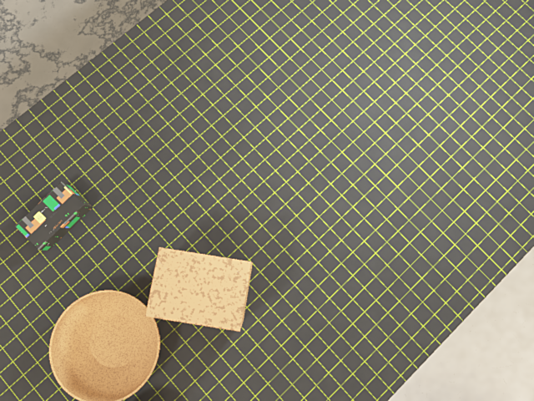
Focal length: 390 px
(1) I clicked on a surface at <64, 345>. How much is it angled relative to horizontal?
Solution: 50 degrees
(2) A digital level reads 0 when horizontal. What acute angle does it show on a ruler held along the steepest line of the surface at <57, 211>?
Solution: 0 degrees
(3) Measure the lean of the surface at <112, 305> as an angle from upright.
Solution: 53 degrees
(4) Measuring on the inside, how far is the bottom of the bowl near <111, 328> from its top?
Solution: 3.4 cm
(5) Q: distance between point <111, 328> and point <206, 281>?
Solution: 17.0 cm
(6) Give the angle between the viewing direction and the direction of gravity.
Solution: 10 degrees
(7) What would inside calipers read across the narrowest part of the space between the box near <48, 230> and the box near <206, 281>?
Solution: 12.7 cm
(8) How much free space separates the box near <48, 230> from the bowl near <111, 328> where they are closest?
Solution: 8.3 cm
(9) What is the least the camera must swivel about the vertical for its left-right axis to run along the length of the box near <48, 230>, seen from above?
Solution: 47 degrees
